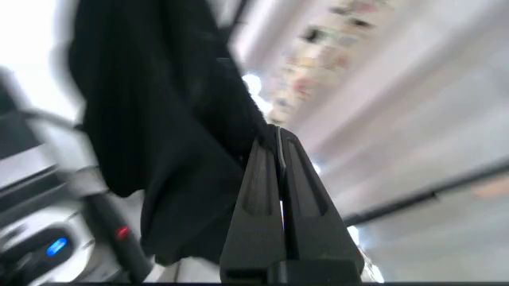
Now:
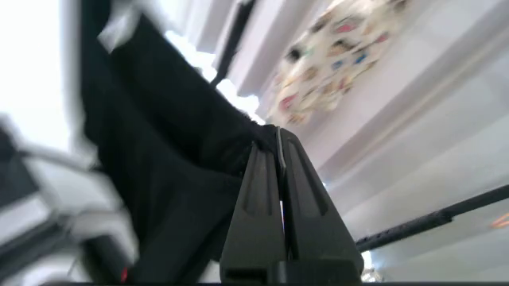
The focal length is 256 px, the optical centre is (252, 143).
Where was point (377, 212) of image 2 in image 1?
[367, 194]
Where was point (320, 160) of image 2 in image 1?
[315, 142]
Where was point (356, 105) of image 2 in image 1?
[355, 88]
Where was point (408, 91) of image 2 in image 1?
[407, 76]
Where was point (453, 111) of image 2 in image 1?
[449, 98]
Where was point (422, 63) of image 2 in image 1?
[424, 49]
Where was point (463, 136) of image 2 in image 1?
[456, 123]
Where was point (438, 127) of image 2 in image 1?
[433, 113]
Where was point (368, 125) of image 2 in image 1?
[366, 109]
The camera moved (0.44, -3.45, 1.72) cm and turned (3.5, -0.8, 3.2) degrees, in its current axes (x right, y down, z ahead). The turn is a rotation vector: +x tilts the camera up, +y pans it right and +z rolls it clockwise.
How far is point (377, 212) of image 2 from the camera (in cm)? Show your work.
In image 1: (367, 194)
Lens distortion: small
Corrected for the turn = (367, 194) rotated by (-3.5, 0.8, -3.2) degrees = (376, 204)
Shift in y = 204 - 212 = -8 px, too small to triangulate
Depth ~ 121.1 cm
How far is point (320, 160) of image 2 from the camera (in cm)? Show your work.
In image 1: (315, 142)
Lens distortion: small
Corrected for the turn = (315, 142) rotated by (-3.5, 0.8, -3.2) degrees = (319, 154)
Shift in y = 154 - 160 = -6 px, too small to triangulate
Depth ~ 136.2 cm
